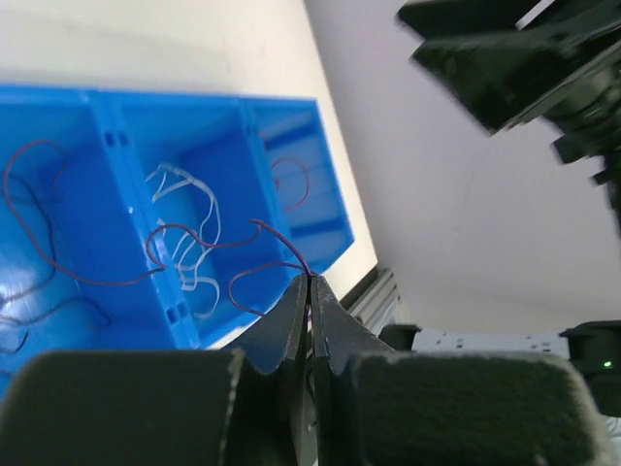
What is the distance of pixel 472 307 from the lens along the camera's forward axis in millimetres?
841

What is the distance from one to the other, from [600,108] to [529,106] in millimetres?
72

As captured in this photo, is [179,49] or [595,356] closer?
[595,356]

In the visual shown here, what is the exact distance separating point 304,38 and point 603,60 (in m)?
0.623

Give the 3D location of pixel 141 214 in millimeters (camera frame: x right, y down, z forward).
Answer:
(-126, -18, 278)

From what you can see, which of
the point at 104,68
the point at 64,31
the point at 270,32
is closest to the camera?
the point at 64,31

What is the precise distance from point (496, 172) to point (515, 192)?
0.054 m

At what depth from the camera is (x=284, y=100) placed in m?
0.455

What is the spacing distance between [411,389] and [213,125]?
1.342ft

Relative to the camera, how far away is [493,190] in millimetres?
747

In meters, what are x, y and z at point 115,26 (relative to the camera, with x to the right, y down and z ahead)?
(-0.213, -0.229, 0.407)

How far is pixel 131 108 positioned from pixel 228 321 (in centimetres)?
22.9

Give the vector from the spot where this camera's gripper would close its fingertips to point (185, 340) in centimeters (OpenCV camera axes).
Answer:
(-9.6, 6.1, 14.4)

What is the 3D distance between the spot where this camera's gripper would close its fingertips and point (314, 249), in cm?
41.8

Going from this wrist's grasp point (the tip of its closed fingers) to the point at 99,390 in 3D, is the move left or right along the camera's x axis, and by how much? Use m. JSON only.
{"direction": "left", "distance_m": 0.016}

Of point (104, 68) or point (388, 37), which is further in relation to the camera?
point (388, 37)

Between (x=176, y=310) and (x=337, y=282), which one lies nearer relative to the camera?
(x=176, y=310)

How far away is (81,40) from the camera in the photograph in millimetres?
373

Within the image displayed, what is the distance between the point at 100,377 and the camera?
0.104 ft

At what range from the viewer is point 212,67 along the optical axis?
1.705ft

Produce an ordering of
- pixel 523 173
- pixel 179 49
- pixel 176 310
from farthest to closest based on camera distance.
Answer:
pixel 523 173 → pixel 179 49 → pixel 176 310

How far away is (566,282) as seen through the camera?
0.735 metres

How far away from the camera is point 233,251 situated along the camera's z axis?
1.447ft

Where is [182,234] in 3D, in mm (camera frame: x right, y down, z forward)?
(-146, -5, 428)

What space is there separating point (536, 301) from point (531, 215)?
18.4cm

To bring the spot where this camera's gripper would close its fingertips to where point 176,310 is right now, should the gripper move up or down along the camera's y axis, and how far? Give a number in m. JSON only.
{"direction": "down", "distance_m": 0.037}

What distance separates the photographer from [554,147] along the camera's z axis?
0.350 meters
